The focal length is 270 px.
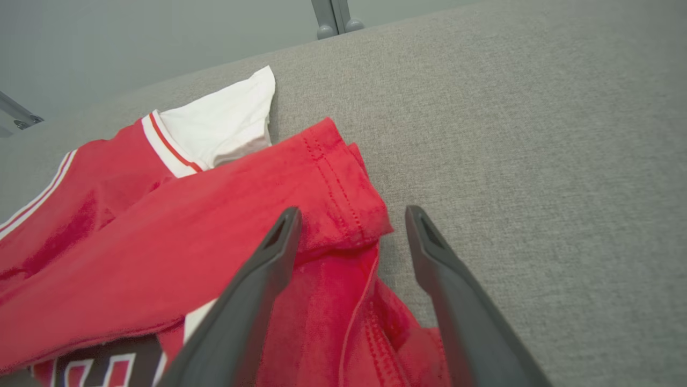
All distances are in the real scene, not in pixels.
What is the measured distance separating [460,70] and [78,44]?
0.894m

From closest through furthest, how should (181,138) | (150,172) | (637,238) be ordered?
(637,238), (150,172), (181,138)

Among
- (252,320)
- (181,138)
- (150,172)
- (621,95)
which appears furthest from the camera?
(181,138)

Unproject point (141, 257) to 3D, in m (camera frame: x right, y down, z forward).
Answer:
(-0.101, 0.032, 0.130)

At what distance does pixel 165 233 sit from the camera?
13.4 cm

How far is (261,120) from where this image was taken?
184 millimetres

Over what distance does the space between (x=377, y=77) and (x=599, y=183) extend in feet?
0.531

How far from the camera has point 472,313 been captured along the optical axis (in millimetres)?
65

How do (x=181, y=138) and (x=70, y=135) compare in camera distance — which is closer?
(x=181, y=138)

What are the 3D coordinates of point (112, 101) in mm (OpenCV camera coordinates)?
(-300, -119, 332)

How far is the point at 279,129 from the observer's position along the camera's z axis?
204 mm

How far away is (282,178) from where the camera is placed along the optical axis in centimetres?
13.9

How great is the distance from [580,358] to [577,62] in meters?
0.192

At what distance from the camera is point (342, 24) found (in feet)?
1.904

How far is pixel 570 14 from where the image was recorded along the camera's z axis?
216mm

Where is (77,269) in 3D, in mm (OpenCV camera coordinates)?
(-144, 41, 136)

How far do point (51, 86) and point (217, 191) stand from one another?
100.9 centimetres

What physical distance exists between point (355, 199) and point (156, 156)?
181mm

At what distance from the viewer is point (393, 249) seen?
0.443ft

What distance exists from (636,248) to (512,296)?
61 mm

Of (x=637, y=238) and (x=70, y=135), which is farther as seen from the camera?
(x=70, y=135)

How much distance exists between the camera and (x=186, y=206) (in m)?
0.140
